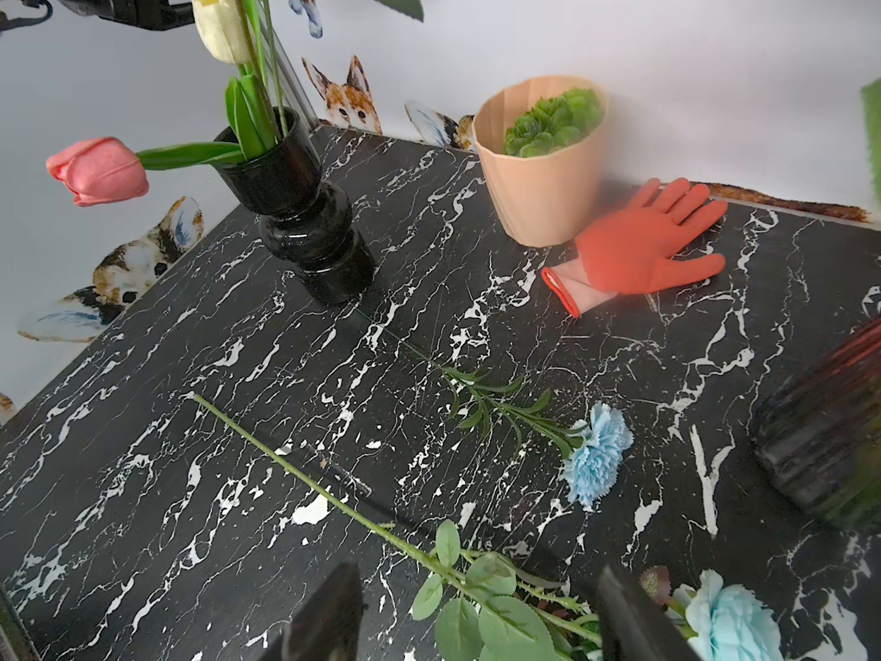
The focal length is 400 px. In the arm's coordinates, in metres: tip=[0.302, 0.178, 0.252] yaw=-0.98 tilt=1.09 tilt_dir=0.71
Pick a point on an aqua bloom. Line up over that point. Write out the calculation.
Aqua bloom: pixel (590, 466)
Where the gripper would land: (547, 632)
Gap right in the picture ≈ 0.040 m
Gap up in the picture ≈ 0.092 m
Picture right, in the arm's axes = (cos(yaw), sin(yaw)) = (cos(-0.98), sin(-0.98)) = (0.557, -0.830)
Picture up, in the arm's axes = (-sin(yaw), cos(yaw)) = (0.830, 0.557)
Move = gap right × picture right + gap up × picture up = 0.040 × (0.557, -0.830) + 0.092 × (0.830, 0.557) = (0.099, 0.018) m
New position = tip + move = (0.302, 0.178) + (0.099, 0.018) = (0.401, 0.196) m
Length of the move = √(0.099² + 0.018²) = 0.101 m
Lined up before moving (within 0.02 m)? 0.101 ≥ 0.02, so no
